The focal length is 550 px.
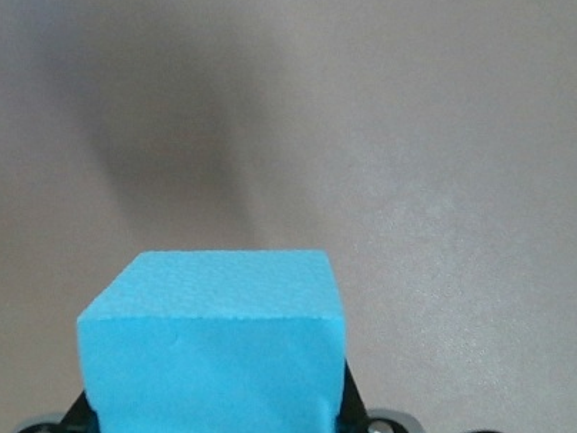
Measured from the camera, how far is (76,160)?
30.7cm

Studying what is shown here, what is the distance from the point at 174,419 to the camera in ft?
0.391

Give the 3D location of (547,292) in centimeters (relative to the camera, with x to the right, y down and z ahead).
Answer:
(14.2, 4.1, 31.2)

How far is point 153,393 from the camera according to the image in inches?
4.66

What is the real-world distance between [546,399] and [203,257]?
245 mm

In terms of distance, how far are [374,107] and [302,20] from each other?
0.062 metres

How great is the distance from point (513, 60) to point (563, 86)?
0.030 metres

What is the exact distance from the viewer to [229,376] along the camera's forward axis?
0.117 meters

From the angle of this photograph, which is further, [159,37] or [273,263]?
[159,37]

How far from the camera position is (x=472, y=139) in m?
0.301

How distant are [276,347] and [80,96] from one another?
0.779 ft

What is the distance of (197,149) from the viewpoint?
30.5cm

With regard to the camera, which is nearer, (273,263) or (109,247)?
(273,263)

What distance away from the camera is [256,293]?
0.132 metres

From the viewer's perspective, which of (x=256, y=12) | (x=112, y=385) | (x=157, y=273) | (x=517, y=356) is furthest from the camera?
(x=517, y=356)

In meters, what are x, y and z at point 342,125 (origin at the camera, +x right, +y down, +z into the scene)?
(0.029, -0.050, 0.302)

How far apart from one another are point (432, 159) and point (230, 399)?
0.217 meters

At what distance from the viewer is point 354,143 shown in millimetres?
303

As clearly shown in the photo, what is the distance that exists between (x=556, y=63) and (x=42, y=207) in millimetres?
295

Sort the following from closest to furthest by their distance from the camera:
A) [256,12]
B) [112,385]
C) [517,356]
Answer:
[112,385] < [256,12] < [517,356]

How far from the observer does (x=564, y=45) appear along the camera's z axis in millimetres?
294

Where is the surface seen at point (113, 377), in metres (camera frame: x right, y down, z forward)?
(-0.037, 0.034, 0.118)

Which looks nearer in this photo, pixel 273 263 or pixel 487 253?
pixel 273 263
